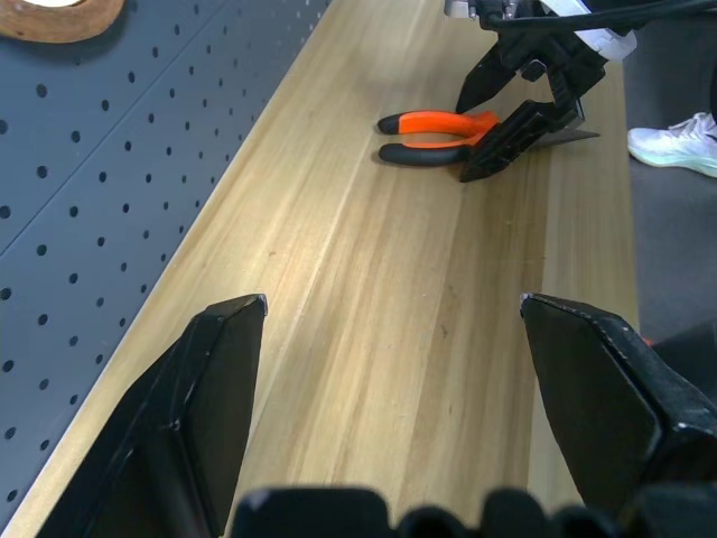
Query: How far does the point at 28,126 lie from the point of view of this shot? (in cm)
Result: 18.9 cm.
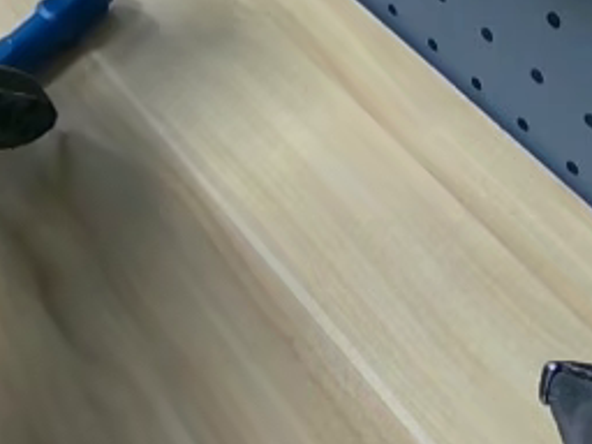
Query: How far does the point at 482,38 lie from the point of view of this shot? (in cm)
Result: 33.7 cm.
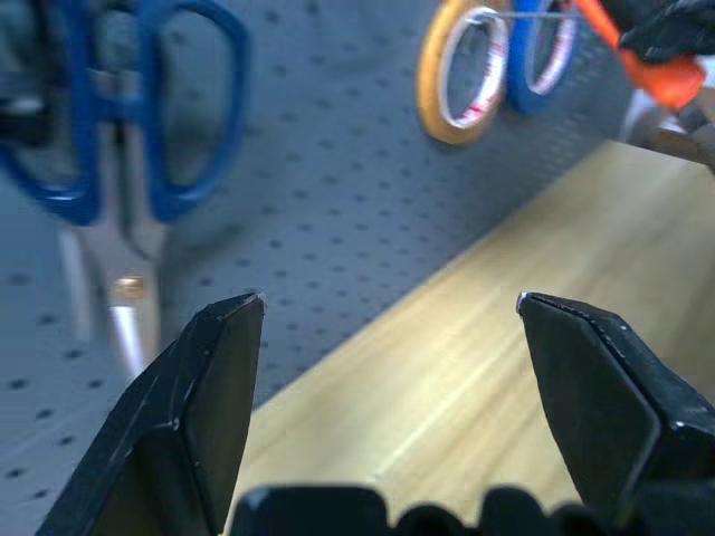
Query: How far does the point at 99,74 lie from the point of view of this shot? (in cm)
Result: 13.2 cm.
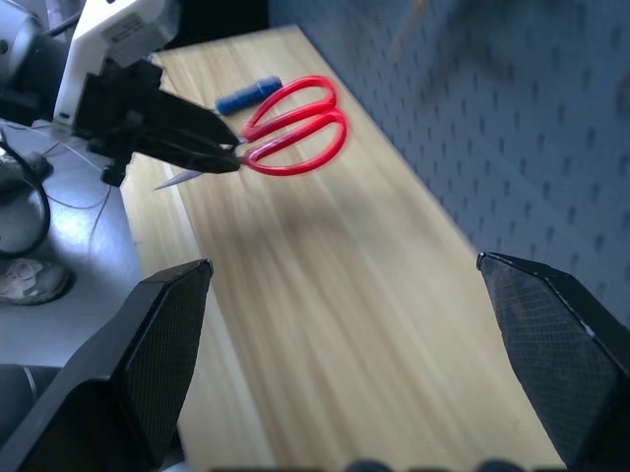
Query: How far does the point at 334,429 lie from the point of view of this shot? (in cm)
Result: 26.1 cm.
